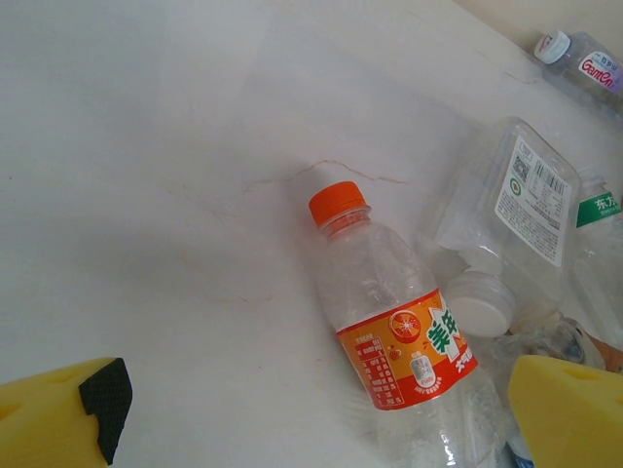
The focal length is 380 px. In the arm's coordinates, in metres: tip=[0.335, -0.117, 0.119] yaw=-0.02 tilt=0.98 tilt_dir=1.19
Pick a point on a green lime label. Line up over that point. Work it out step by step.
Green lime label: at (602, 207)
Going straight down, the gripper lands at: (216, 395)
Gap right in the picture ≈ 0.293 m
Gap up in the picture ≈ 0.145 m
Picture right, in the arm's axes = (cos(yaw), sin(yaw)) = (cos(-0.02), sin(-0.02)) = (1.000, -0.020)
Picture up, in the arm's axes = (-sin(yaw), cos(yaw)) = (0.020, 1.000)
Move = gap right · picture right + gap up · picture up = 0.293 · (1.000, -0.020) + 0.145 · (0.020, 1.000) = (0.296, 0.139) m
Target = tip + move = (0.335, -0.117) + (0.296, 0.139) = (0.631, 0.022) m
Length of the move = √(0.296² + 0.139²) = 0.327 m
Lined up already (within 0.02 m)? 0.327 ≥ 0.02, so no
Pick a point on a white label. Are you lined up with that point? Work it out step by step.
White label: at (532, 205)
Going straight down, the gripper lands at: (216, 395)
Gap right in the picture ≈ 0.190 m
Gap up in the picture ≈ 0.120 m
Picture right, in the arm's axes = (cos(yaw), sin(yaw)) = (cos(-0.02), sin(-0.02)) = (1.000, -0.020)
Picture up, in the arm's axes = (-sin(yaw), cos(yaw)) = (0.020, 1.000)
Move = gap right · picture right + gap up · picture up = 0.190 · (1.000, -0.020) + 0.120 · (0.020, 1.000) = (0.192, 0.116) m
Target = tip + move = (0.335, -0.117) + (0.192, 0.116) = (0.527, -0.001) m
Length of the move = √(0.192² + 0.116²) = 0.224 m
Lined up (within 0.02 m)? 0.224 ≥ 0.02, so no
